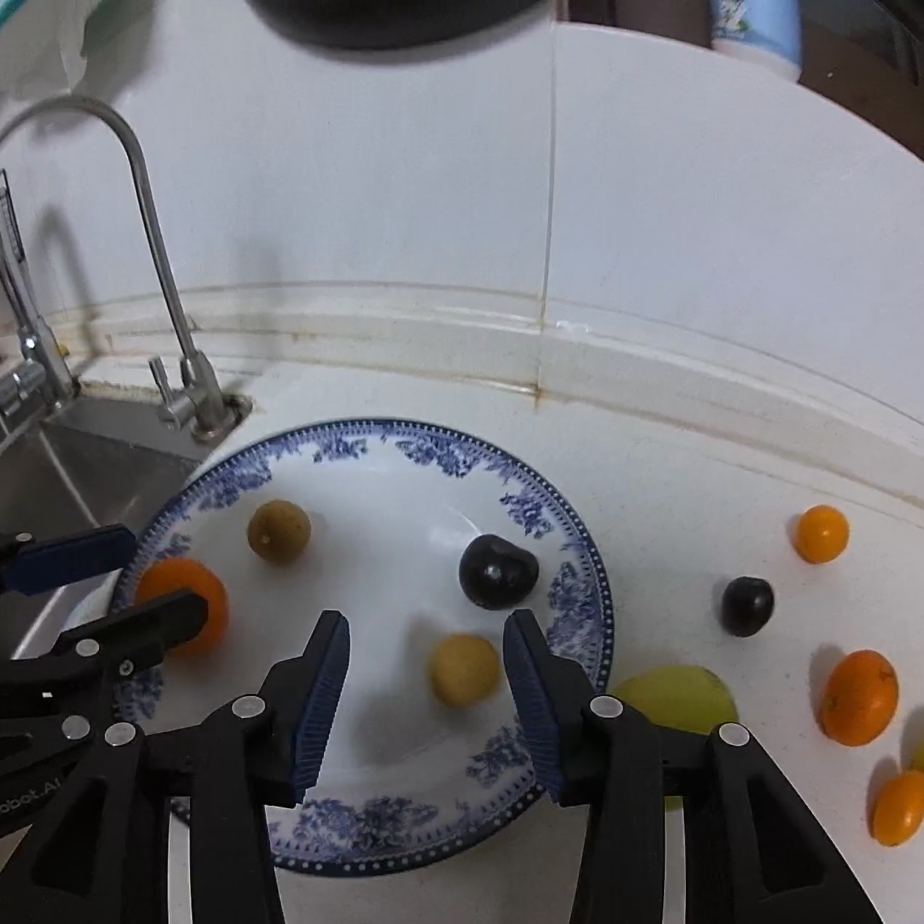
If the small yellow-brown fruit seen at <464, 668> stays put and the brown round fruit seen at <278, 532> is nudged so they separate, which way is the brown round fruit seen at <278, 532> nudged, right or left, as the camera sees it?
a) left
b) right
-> a)
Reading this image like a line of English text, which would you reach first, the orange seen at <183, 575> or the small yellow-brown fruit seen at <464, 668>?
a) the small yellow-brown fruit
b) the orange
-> b)
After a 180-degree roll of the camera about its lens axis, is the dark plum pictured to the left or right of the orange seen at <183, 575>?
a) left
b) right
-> a)
